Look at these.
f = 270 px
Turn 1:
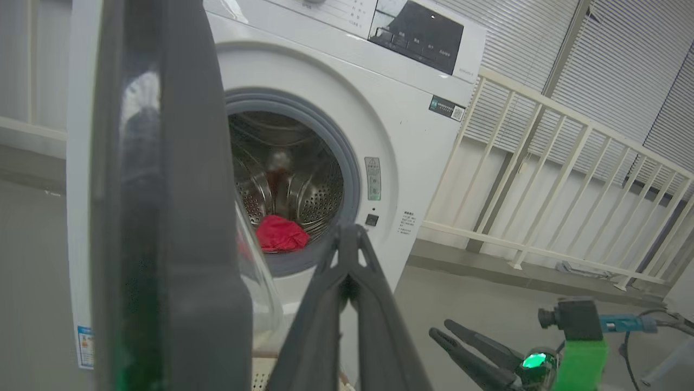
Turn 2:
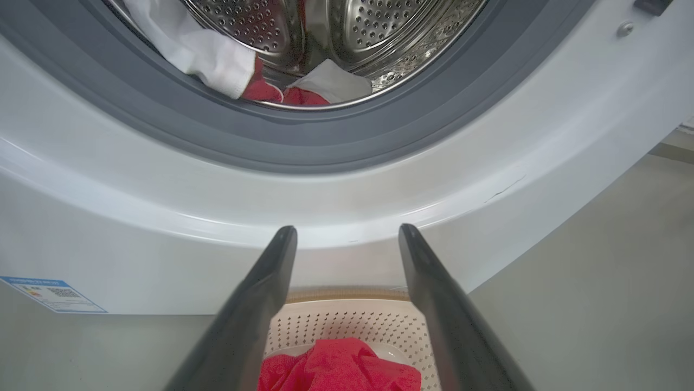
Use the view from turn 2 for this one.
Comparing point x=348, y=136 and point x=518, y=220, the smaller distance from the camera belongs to point x=348, y=136.
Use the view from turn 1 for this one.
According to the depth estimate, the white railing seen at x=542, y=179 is 1.54m from the camera.
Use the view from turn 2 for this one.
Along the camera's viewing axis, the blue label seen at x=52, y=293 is 0.30m out.
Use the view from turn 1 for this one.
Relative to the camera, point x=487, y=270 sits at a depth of 1.50m.
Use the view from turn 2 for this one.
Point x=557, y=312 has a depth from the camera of 0.53m.
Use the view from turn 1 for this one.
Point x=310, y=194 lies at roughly 0.82m from the camera.
